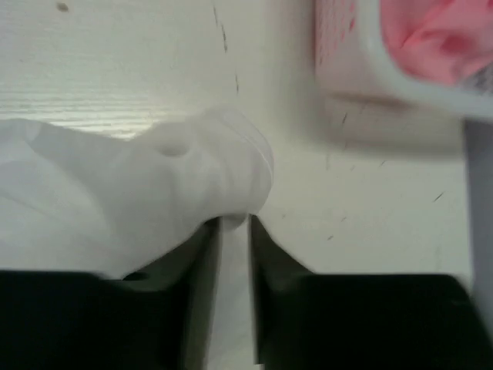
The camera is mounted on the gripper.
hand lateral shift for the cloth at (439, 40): Right: 0.165 m
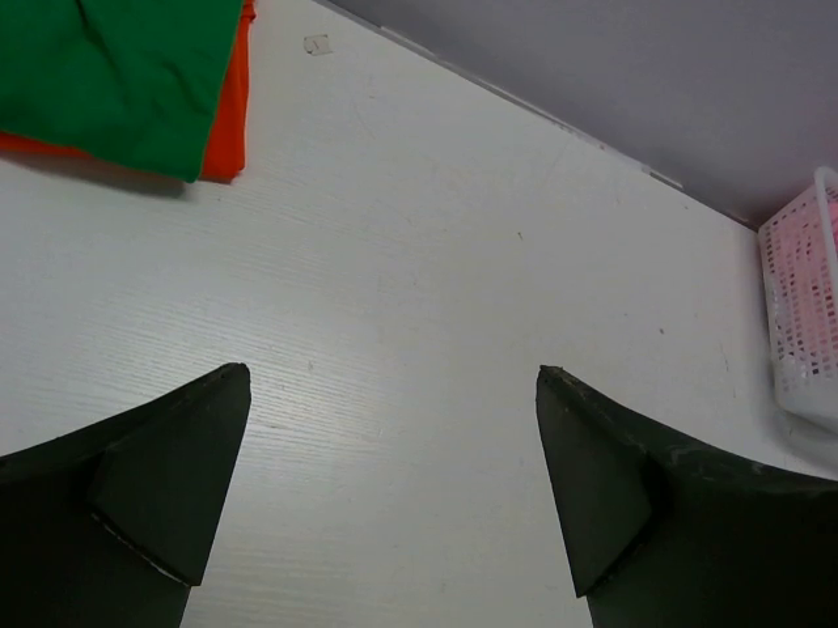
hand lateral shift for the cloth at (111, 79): Left: 0.185 m
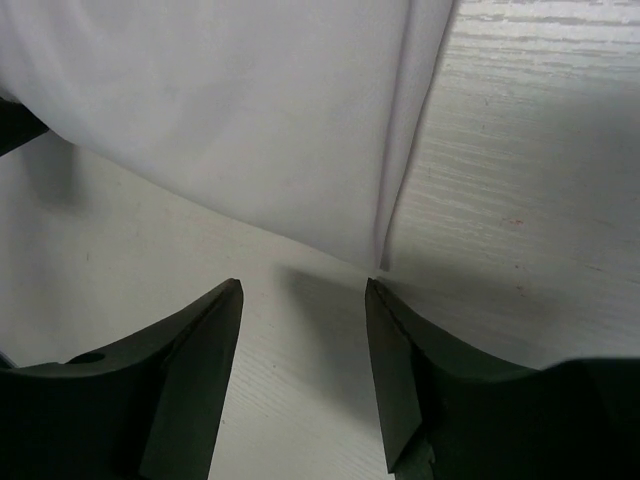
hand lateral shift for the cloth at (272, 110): Left: 0.012 m
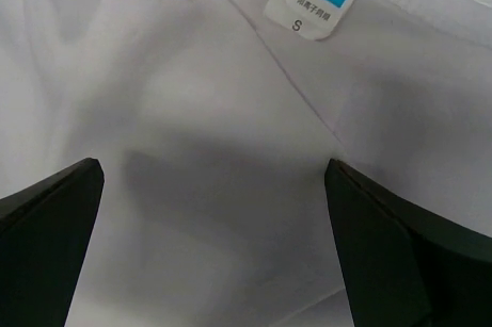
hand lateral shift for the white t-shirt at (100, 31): Left: 0.045 m
